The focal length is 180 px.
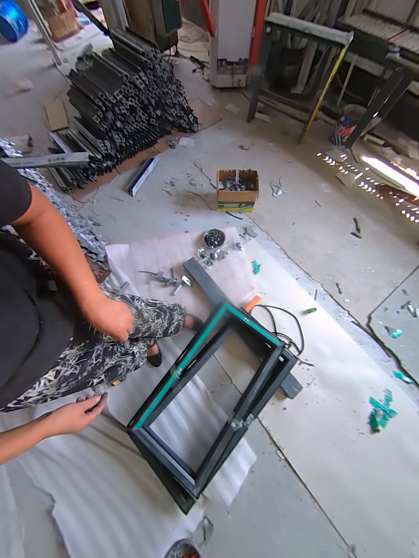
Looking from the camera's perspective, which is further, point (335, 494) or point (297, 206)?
point (297, 206)

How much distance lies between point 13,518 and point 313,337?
195.5cm

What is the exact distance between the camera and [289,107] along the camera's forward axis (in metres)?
1.876

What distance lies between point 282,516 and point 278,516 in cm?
2.8

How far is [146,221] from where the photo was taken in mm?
1577

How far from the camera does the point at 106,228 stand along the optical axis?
1.552 metres

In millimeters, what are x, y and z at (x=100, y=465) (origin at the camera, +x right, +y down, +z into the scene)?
(-636, 1085, 1024)

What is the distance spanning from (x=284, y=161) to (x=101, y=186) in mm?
1836

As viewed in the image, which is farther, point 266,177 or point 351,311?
point 266,177

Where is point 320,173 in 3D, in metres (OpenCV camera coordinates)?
(1.151, -1.096, 1.820)

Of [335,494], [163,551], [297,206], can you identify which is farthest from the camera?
[297,206]

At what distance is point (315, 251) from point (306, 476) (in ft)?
4.862

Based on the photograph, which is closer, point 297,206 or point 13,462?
point 13,462

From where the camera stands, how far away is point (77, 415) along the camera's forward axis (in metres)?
0.398

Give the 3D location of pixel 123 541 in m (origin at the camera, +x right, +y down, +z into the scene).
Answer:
(-0.446, 1.360, 0.910)

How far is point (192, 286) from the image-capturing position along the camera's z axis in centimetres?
139.0

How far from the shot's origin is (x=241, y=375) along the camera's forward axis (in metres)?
1.176

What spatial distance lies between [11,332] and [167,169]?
1.923 metres

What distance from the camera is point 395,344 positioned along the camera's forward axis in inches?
48.89

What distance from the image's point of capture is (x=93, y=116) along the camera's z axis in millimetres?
1399

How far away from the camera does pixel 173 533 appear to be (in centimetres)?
88.7

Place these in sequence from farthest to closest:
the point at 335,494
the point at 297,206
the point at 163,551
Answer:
the point at 297,206 > the point at 335,494 > the point at 163,551

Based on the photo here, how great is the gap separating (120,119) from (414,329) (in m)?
2.864
